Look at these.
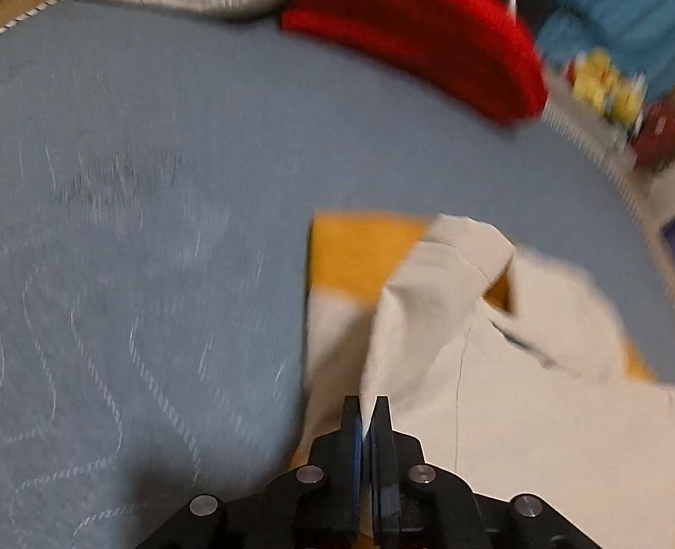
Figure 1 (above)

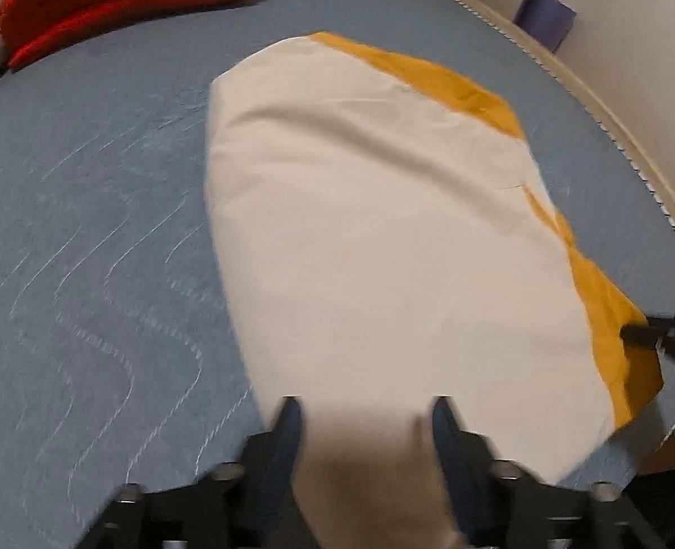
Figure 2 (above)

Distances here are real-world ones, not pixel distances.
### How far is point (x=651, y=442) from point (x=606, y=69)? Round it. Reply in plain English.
The vector from point (x=651, y=442) to point (x=606, y=69) has a length of 130cm.

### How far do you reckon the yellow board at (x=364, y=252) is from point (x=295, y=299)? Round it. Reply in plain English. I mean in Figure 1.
The actual distance between the yellow board at (x=364, y=252) and point (x=295, y=299) is close to 6cm.

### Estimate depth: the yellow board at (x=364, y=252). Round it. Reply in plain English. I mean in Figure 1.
The range from the camera to the yellow board at (x=364, y=252) is 26cm.

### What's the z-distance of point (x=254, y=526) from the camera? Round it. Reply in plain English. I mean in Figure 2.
Point (x=254, y=526) lies at roughly 6cm from the camera.

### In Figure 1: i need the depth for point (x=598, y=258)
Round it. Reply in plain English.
The distance from the camera to point (x=598, y=258) comes out to 55cm.

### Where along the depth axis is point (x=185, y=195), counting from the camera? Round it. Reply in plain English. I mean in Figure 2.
The z-distance from the camera to point (x=185, y=195) is 26cm.

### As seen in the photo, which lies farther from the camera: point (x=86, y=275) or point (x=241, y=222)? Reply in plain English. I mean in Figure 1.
Measured from the camera, the farther of point (x=86, y=275) and point (x=241, y=222) is point (x=241, y=222).

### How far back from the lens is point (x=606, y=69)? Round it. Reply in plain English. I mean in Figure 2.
Looking through the camera, point (x=606, y=69) is about 82cm away.

